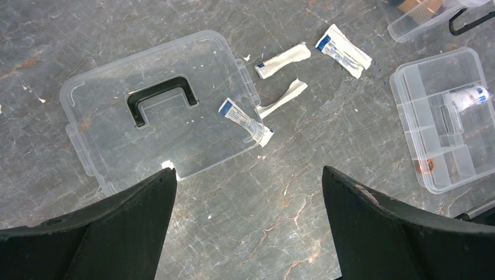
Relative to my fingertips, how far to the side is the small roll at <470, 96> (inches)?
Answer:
13.6 inches right
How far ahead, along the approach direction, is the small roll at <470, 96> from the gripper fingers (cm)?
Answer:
21.9 centimeters
